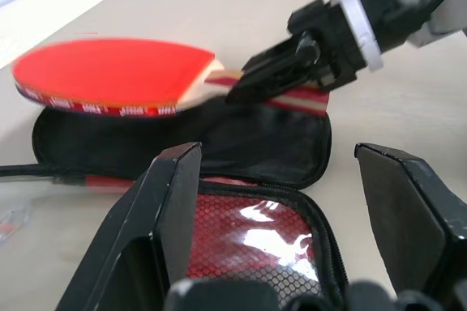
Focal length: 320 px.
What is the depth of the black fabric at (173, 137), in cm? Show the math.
Physical size ≈ 27.3 cm
Opposite edges: (33, 130), (330, 146)
Size in pixels = sqrt((330 - 33)^2 + (146 - 130)^2) = 297 px
Depth = focal length * physical size / size in pixels = 320 * 27.3 / 297 = 29.4 cm
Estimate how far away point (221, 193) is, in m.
0.233
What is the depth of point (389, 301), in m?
0.053
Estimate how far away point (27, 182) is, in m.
0.261
